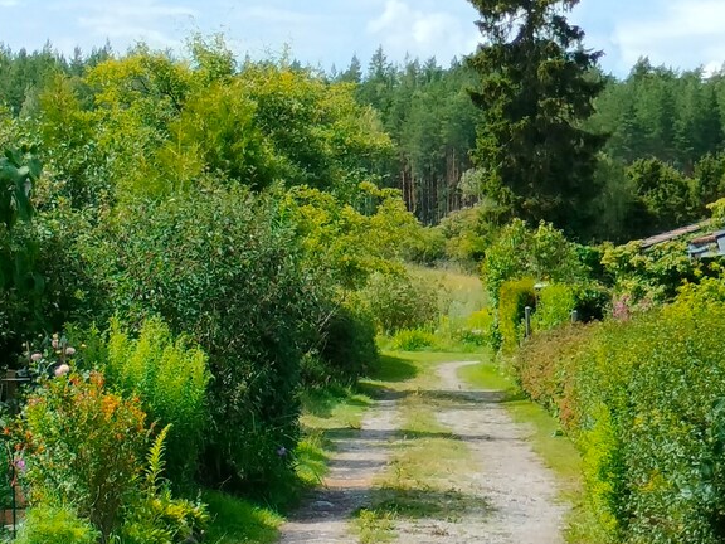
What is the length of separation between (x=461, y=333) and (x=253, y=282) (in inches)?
1708

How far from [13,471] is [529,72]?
4708 cm

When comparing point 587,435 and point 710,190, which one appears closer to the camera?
point 587,435

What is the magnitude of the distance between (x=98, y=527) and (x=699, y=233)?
100ft

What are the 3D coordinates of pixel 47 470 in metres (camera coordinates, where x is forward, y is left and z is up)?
(13.16, 2.78, -1.74)

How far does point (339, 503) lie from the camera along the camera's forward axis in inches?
727

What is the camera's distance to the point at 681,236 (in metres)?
42.5

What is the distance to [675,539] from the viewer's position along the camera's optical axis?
10.4 metres

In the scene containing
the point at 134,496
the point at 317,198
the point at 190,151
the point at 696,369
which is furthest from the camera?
the point at 317,198

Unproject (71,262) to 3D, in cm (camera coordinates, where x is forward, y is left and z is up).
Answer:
(2133, 413, 13)

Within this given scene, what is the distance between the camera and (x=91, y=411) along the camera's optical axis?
1320cm

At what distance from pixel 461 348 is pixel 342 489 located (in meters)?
39.7

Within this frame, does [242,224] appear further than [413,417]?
No

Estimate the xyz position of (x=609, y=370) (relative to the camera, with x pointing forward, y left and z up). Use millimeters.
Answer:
(16248, -2654, -1063)

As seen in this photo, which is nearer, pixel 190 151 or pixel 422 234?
pixel 190 151

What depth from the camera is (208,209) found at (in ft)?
62.8

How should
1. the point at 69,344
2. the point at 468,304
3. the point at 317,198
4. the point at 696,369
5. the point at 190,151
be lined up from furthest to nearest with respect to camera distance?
the point at 468,304 → the point at 317,198 → the point at 190,151 → the point at 69,344 → the point at 696,369

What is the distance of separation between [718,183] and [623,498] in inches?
2525

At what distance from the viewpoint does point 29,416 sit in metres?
13.4

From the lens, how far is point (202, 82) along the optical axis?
3634 centimetres

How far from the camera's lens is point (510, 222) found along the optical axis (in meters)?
58.7

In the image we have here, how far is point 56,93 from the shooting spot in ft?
156

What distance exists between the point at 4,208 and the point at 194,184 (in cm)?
1476
